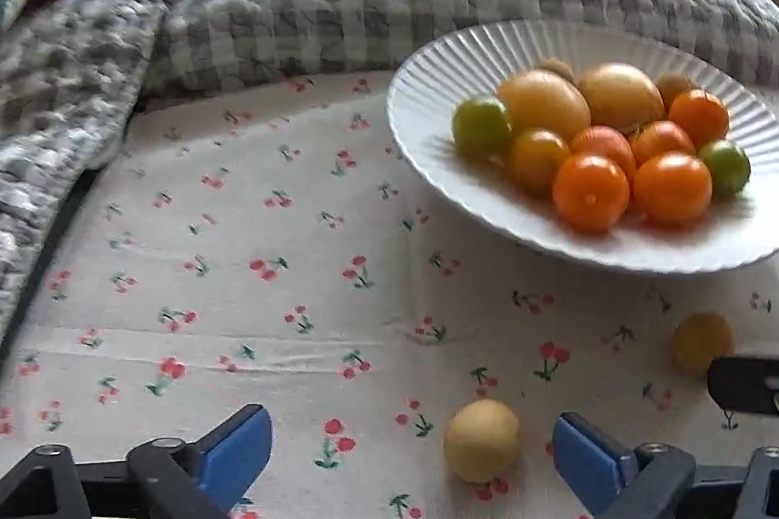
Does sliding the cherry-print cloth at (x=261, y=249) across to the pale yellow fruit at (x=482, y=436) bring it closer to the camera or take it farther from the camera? closer
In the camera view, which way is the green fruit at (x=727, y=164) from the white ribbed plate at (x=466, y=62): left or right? right
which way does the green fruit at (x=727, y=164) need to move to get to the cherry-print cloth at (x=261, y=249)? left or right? left
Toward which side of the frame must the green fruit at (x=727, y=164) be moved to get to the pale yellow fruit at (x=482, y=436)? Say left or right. left
